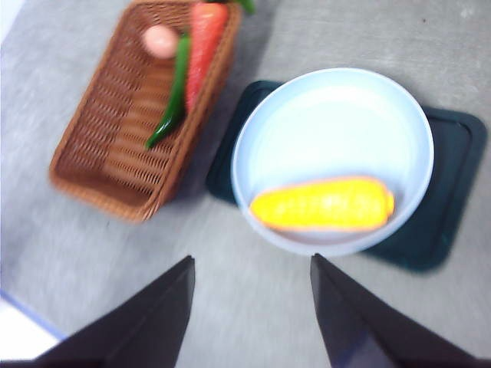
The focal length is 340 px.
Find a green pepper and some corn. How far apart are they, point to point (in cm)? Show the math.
Green pepper: pixel (173, 103), depth ~ 44.4 cm
Corn: pixel (322, 204), depth ~ 31.6 cm
Offset in the image plane ~ 20.5 cm
Depth offset = 44.4 - 31.6 = 12.8 cm
Distance = sqrt(offset in the image plane**2 + depth offset**2) = sqrt(20.5**2 + 12.8**2) = 24.2 cm
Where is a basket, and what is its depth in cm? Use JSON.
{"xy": [116, 123], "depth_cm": 50.4}
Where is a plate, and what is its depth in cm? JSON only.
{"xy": [337, 123], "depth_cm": 37.9}
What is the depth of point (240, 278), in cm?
37.7
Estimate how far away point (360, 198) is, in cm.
30.4
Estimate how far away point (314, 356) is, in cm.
32.8
